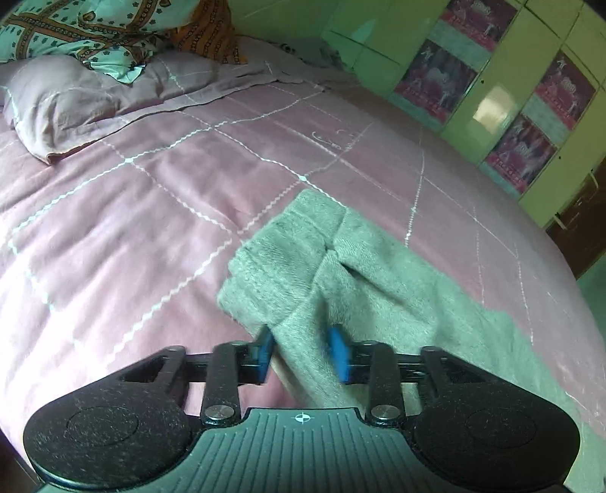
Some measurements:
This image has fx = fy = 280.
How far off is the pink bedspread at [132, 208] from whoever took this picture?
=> Approximately 20.1 centimeters.
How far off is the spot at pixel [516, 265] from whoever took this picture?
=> Approximately 48.2 centimeters.
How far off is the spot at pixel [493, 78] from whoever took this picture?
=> Approximately 125.8 centimeters.
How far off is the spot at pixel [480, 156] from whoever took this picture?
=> Approximately 161.6 centimeters.
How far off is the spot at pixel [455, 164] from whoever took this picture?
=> Approximately 77.1 centimeters.
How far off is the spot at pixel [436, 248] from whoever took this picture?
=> Approximately 37.5 centimeters.
